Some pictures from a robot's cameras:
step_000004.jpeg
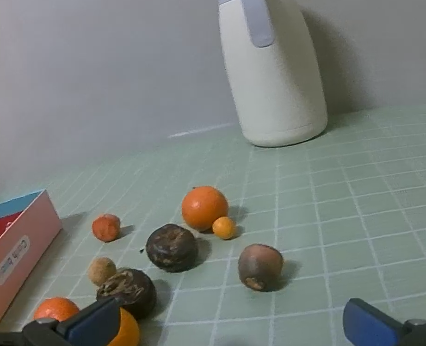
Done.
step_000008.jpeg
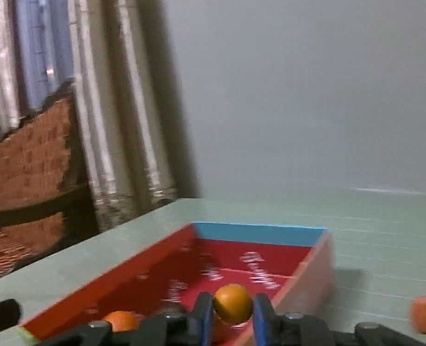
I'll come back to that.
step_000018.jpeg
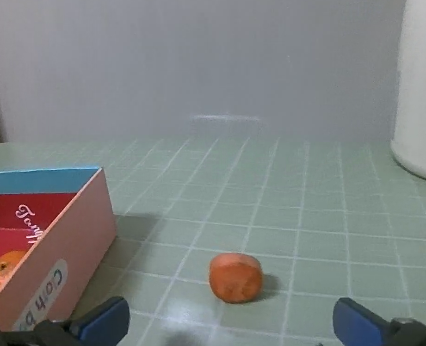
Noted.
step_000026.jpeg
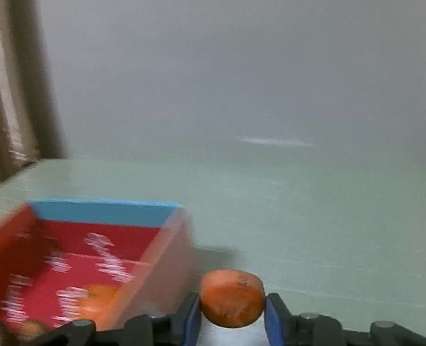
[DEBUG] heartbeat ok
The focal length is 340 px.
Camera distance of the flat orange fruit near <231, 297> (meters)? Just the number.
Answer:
0.124
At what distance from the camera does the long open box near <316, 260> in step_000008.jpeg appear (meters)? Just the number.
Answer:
0.270
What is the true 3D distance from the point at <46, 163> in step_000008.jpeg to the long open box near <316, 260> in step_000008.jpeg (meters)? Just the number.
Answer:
1.079
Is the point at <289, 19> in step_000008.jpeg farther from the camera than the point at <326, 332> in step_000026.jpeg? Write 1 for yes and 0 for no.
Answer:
1
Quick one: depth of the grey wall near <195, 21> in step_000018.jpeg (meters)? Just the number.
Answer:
0.449
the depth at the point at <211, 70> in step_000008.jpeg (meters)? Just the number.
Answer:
0.738
